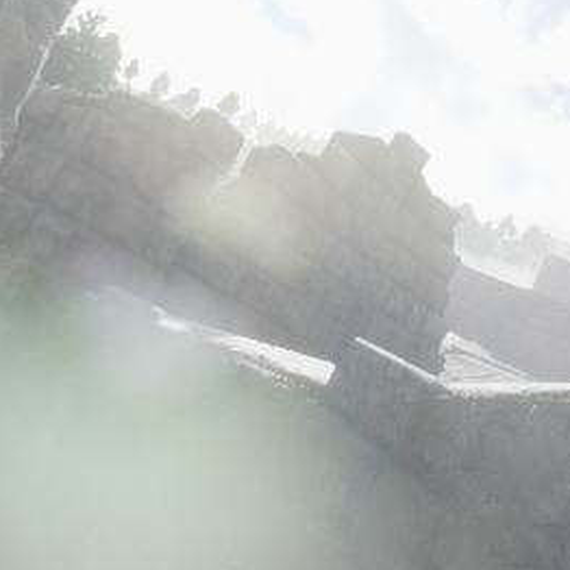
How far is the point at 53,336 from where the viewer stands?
5093 mm

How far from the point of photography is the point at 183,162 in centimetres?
593

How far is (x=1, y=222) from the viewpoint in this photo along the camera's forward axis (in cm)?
566

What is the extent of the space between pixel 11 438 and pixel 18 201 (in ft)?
6.47

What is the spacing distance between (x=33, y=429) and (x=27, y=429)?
0.13 metres

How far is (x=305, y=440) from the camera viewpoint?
3631 mm

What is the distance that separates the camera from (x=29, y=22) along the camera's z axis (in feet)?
29.6

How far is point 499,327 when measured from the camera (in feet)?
81.2

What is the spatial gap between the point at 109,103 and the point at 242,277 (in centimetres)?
266

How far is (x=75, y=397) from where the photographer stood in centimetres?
467

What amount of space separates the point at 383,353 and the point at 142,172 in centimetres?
300

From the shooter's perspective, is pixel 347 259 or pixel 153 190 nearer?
pixel 153 190

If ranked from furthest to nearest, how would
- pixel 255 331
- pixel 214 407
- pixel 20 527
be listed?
pixel 255 331, pixel 20 527, pixel 214 407

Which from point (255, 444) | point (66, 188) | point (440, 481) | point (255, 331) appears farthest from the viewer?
point (255, 331)

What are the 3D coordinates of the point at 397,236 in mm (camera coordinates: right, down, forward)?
(1349, -630, 8946)

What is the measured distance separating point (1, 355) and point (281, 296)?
11.2 feet

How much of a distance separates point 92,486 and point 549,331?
21.7m

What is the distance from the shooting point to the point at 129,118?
5434 mm

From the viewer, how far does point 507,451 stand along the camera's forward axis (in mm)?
3007

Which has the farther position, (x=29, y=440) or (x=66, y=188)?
(x=66, y=188)

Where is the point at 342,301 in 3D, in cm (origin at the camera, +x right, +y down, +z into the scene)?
(65, 18, 863)

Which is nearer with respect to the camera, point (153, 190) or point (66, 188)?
point (66, 188)

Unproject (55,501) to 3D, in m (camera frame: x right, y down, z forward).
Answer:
(-1.55, 1.44, 4.54)
